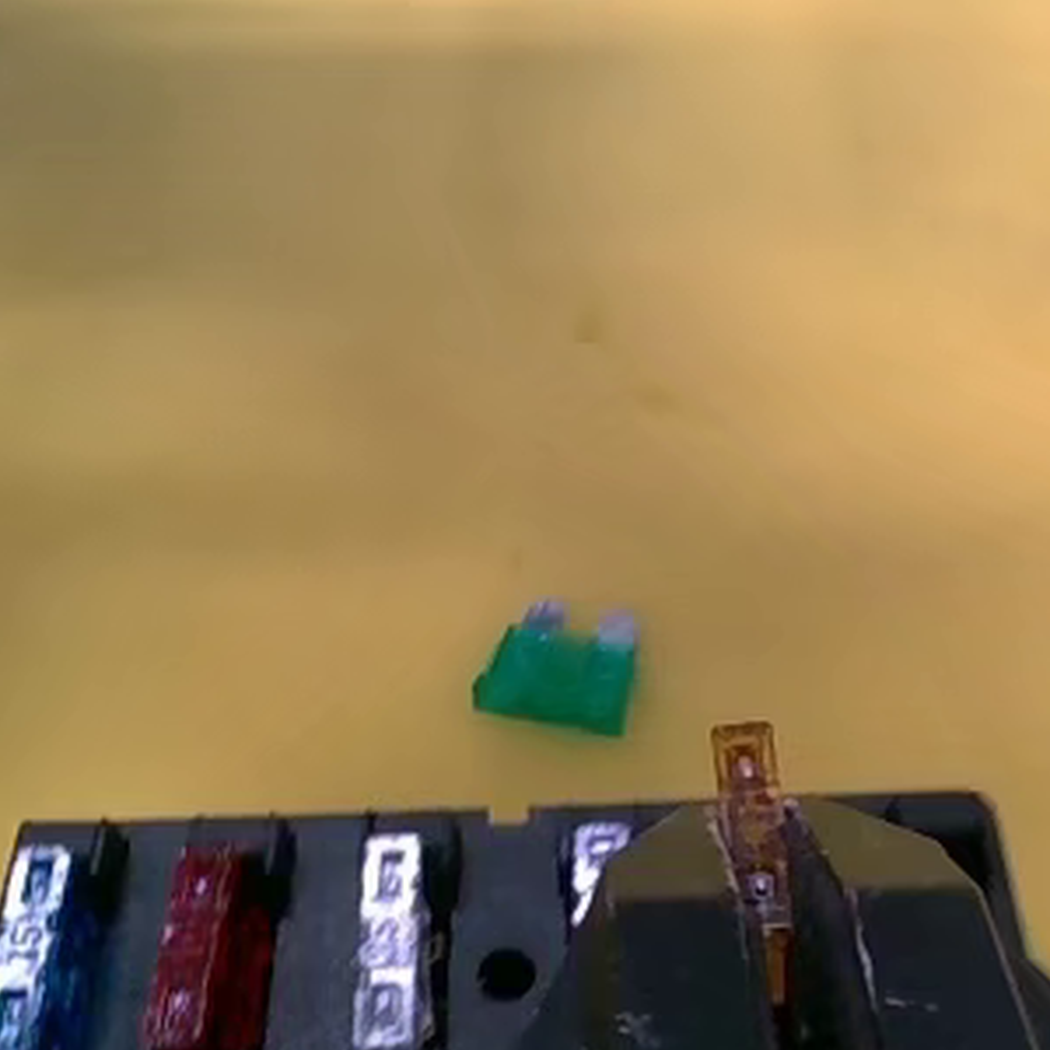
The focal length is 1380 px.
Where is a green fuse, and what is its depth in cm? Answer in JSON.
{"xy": [568, 680], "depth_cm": 16.6}
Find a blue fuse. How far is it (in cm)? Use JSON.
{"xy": [29, 1013], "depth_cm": 11.0}
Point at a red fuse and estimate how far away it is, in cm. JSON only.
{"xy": [218, 943], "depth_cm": 11.3}
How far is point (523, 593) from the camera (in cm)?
17.9
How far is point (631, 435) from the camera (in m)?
0.20
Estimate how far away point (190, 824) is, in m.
0.13
